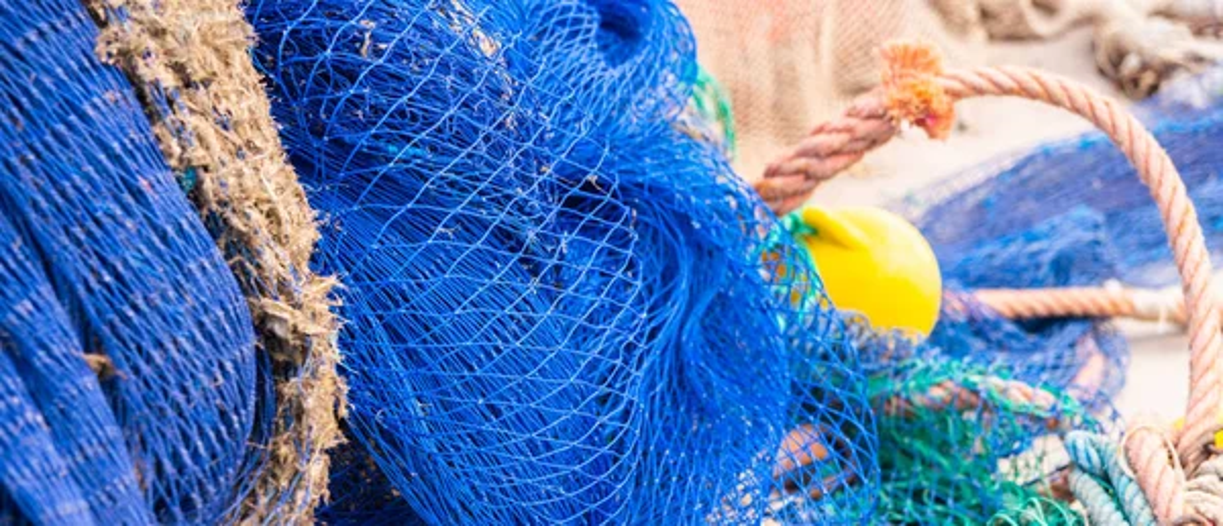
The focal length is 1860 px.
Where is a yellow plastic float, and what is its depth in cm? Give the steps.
Pixel: (875, 266)
Edges: (802, 208), (936, 317)
Size in the image = √((936 − 802)² + (317 − 208)²) = 173 px
Actual size ≈ 14.0 cm
Depth = focal length × actual size / size in the image = 1860 × 14.0 / 173 = 150.5 cm
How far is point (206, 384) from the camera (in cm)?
98.2
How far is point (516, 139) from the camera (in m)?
1.179
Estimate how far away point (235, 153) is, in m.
1.025
